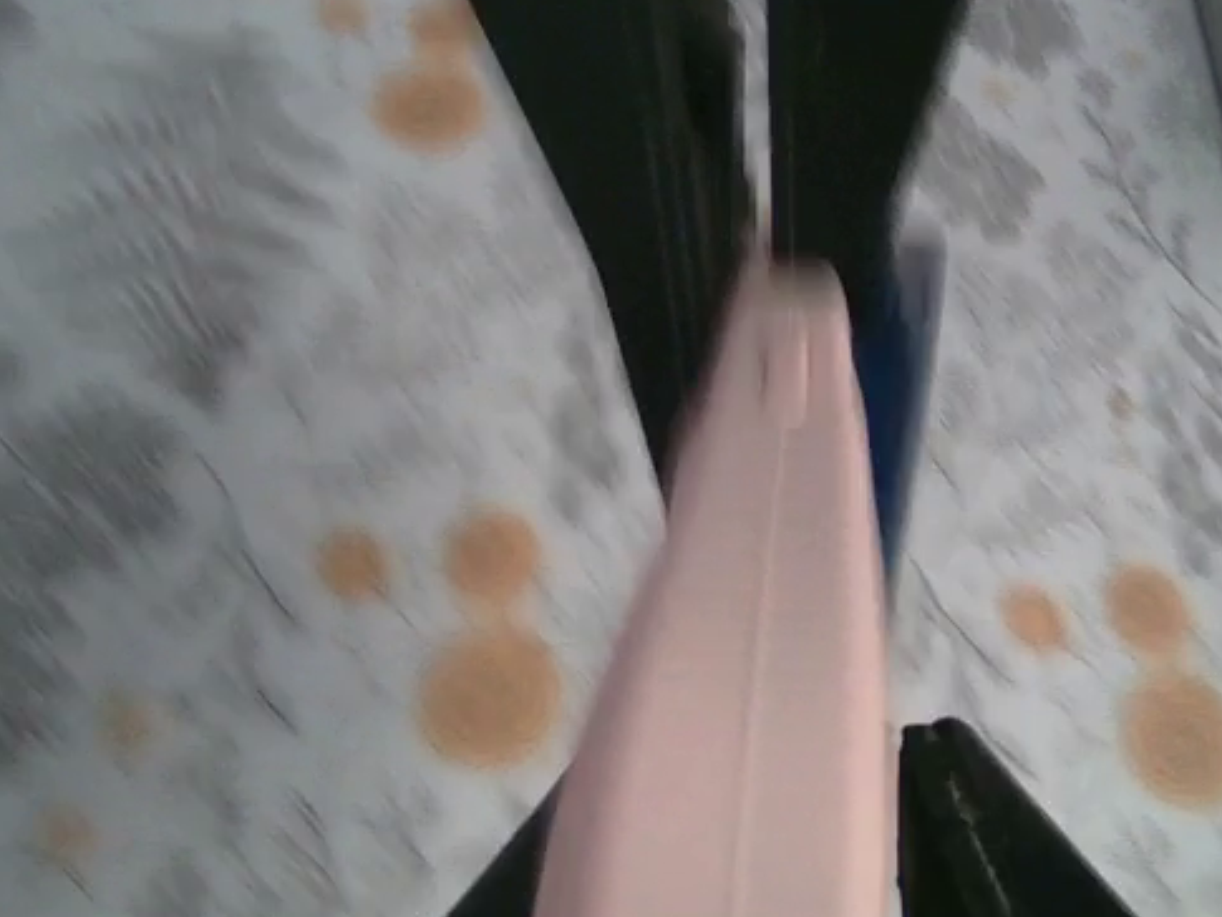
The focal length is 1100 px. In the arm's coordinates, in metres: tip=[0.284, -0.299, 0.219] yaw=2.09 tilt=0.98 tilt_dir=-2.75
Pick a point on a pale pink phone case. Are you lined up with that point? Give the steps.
Pale pink phone case: at (716, 852)
Where the gripper would land if lowered vertically: (783, 779)
Gap right in the image ~ -0.010 m
Gap up in the image ~ -0.010 m
Image right, in the arm's axes = (cos(yaw), sin(yaw)) = (cos(2.09), sin(2.09)) = (-0.496, 0.868)
Image up, in the arm's axes = (-sin(yaw), cos(yaw)) = (-0.868, -0.496)
Move = gap right * image right + gap up * image up = -0.010 * (-0.496, 0.868) + (-0.010) * (-0.868, -0.496) = (0.014, -0.004) m
Goal = tip + move = (0.284, -0.299) + (0.014, -0.004) = (0.298, -0.303) m
Length of the move = sqrt(0.014**2 + (-0.004)**2) = 0.015 m
Lined up (within 0.02 m)? 0.015 < 0.02, so yes
